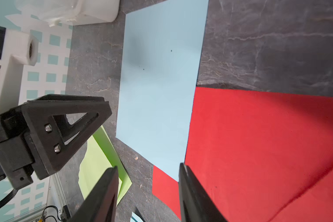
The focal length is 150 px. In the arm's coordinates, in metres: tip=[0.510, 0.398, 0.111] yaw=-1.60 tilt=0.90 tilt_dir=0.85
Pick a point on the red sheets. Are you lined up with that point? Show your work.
Red sheets: pixel (268, 150)
Going straight down, the gripper lands at: (204, 150)
Offset right in the picture ~ 0.055 m
Offset up in the picture ~ 0.012 m
Picture right, in the arm's axes = (cos(yaw), sin(yaw)) = (cos(-1.60), sin(-1.60)) = (-0.029, -1.000)
Picture up, in the arm's axes = (-sin(yaw), cos(yaw)) = (1.000, -0.029)
Move = offset right * picture right + offset up * picture up = 0.055 * (-0.029, -1.000) + 0.012 * (1.000, -0.029) = (0.010, -0.055) m
New position = tip + move = (0.510, 0.398) + (0.010, -0.055) = (0.520, 0.343) m
Distance to move = sqrt(0.010**2 + (-0.055)**2) = 0.056 m
Lined up (within 0.02 m)? 0.056 >= 0.02, so no
